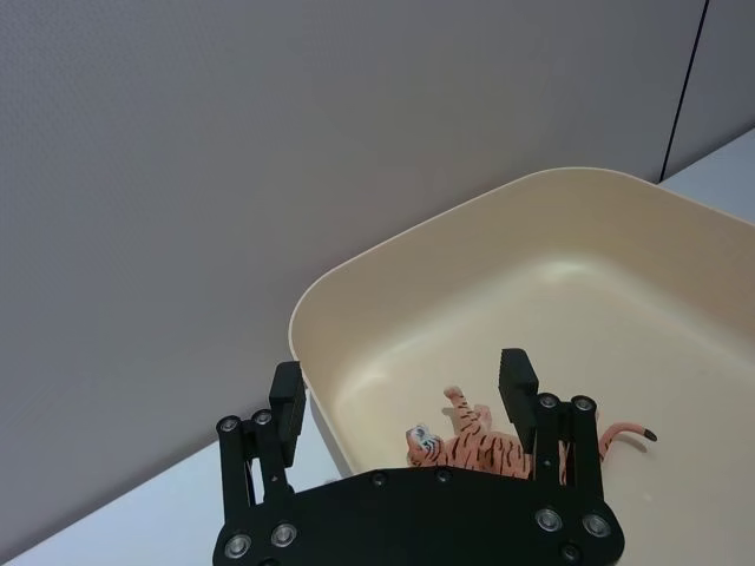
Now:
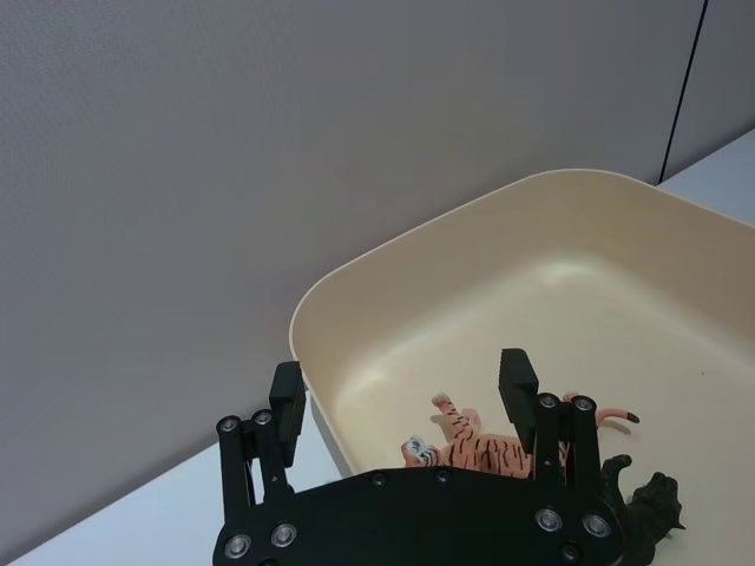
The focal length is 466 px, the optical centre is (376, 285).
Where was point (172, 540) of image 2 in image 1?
[172, 539]
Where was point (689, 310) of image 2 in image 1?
[690, 309]
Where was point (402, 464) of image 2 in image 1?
[403, 461]
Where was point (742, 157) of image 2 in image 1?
[744, 156]
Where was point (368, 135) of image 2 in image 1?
[368, 133]
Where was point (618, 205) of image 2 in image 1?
[619, 204]
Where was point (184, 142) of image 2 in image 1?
[183, 139]
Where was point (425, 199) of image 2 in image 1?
[425, 198]
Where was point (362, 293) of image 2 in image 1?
[362, 291]
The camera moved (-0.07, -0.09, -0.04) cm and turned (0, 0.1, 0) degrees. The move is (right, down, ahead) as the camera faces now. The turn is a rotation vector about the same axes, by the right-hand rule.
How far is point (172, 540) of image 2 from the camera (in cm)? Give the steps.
Same point in image 1: (172, 539)
Lens distortion: small
Without the rotation = (172, 539) rotated by (0, -0.1, 0) degrees = (171, 539)
Parallax in x = 171 − 172 = -1 px, too small to triangulate
Depth by eye ≈ 23.4 cm
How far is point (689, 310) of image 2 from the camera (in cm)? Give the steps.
Same point in image 1: (690, 309)
Lens distortion: small
Without the rotation = (690, 309) rotated by (0, -0.1, 0) degrees = (689, 309)
Parallax in y = 309 − 310 = -1 px, too small to triangulate
Depth by eye ≈ 30.6 cm
